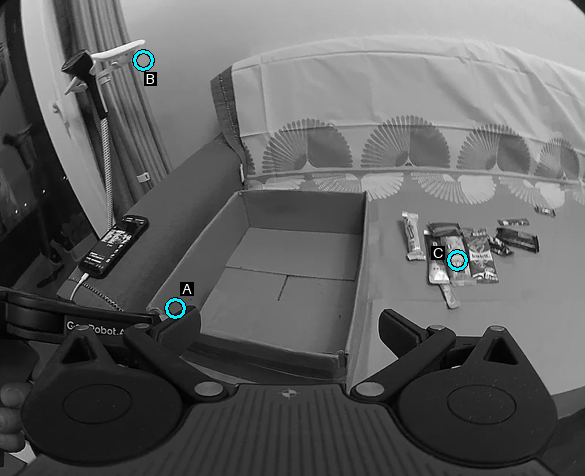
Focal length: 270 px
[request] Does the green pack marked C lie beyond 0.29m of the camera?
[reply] Yes.
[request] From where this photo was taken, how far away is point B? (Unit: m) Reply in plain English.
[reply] Its depth is about 0.836m.
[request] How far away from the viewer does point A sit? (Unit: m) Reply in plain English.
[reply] I'd say 0.407m.
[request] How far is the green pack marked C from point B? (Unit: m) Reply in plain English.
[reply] It's about 1.299m.
